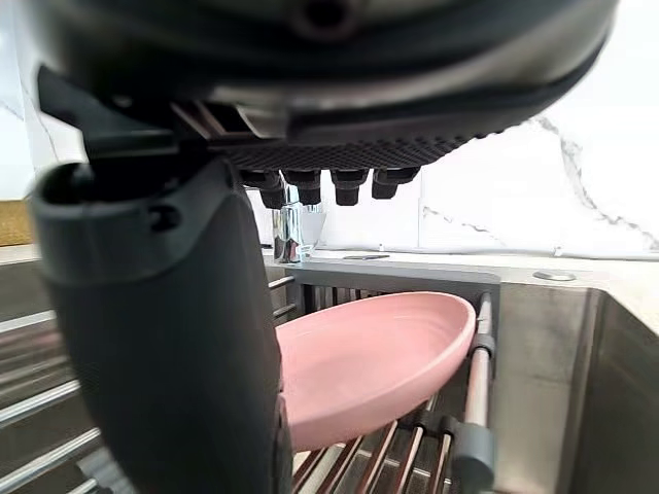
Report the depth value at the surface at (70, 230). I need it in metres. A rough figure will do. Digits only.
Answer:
0.04
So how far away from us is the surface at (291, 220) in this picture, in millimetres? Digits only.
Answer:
361
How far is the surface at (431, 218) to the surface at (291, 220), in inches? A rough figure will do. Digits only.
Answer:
7
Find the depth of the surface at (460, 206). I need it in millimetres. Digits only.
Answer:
386
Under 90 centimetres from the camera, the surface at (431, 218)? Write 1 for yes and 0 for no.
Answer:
1
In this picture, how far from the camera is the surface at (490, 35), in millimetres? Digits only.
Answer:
39
